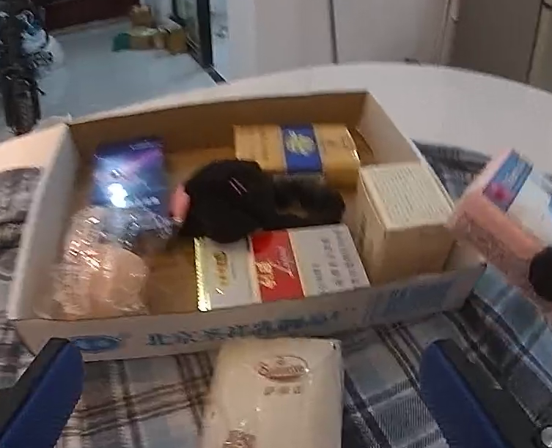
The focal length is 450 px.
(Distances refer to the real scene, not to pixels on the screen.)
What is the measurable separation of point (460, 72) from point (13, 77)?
1.67 m

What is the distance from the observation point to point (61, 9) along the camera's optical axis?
128.14 inches

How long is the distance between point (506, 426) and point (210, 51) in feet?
8.75

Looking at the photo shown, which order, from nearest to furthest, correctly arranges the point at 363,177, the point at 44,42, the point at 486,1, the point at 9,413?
the point at 9,413 → the point at 363,177 → the point at 486,1 → the point at 44,42

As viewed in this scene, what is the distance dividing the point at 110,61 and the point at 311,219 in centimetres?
289.2

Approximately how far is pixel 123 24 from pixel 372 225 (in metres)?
3.85

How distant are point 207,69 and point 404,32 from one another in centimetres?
126.1

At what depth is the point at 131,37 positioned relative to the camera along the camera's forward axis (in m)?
2.83

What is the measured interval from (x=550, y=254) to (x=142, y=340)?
0.575ft

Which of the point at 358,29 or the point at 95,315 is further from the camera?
the point at 358,29

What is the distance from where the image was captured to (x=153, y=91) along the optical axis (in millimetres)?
2304

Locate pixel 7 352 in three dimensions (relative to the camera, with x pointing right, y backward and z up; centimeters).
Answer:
(-14.6, -20.9, -7.2)

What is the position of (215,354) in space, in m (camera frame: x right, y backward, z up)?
(-0.030, -0.219, -0.066)

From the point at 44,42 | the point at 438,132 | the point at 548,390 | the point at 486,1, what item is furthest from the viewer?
the point at 44,42

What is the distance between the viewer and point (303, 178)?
30.1cm

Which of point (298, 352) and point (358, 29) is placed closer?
point (298, 352)

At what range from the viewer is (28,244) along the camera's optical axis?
0.21m

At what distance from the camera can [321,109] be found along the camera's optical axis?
341mm

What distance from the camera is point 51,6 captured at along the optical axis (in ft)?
10.51

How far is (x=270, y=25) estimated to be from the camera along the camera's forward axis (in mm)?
1430

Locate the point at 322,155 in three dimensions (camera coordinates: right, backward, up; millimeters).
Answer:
(32, -307, 47)

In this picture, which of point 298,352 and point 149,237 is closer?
point 298,352

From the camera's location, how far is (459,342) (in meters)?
0.22
